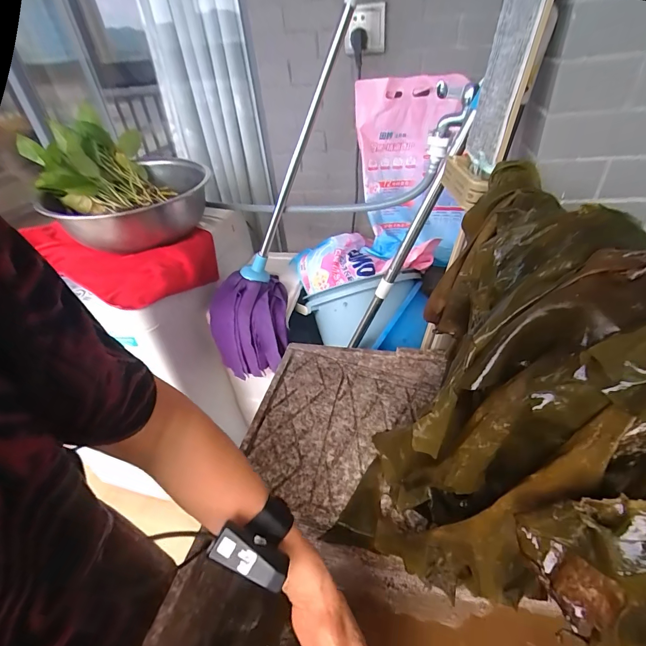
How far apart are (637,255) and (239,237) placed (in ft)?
3.228

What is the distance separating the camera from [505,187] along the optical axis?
430mm

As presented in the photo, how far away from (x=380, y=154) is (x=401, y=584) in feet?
2.792

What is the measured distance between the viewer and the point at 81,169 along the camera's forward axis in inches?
35.58

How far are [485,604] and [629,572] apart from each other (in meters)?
0.366

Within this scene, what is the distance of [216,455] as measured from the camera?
15.06 inches

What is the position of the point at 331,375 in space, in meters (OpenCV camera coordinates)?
(0.016, 0.096, 0.689)

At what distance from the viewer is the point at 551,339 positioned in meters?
0.282

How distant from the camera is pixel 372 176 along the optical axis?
902mm

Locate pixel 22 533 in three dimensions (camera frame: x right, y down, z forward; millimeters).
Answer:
(-174, 122, 220)

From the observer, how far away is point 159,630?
0.390m

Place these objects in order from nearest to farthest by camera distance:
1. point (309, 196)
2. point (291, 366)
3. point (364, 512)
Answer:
1. point (364, 512)
2. point (291, 366)
3. point (309, 196)

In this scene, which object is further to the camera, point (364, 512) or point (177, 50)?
point (177, 50)

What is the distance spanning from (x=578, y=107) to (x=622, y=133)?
6.5 centimetres

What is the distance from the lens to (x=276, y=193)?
111.9cm

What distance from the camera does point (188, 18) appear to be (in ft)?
3.477

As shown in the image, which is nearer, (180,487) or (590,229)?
(590,229)

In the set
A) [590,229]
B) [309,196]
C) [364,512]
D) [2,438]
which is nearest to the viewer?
[2,438]

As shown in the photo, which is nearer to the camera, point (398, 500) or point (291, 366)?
point (398, 500)

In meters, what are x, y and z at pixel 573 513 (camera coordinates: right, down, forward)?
(0.164, 0.125, 0.240)

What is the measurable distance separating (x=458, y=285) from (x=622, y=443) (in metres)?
0.278

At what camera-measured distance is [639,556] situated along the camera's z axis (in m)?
0.208

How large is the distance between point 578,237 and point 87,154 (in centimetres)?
106.1
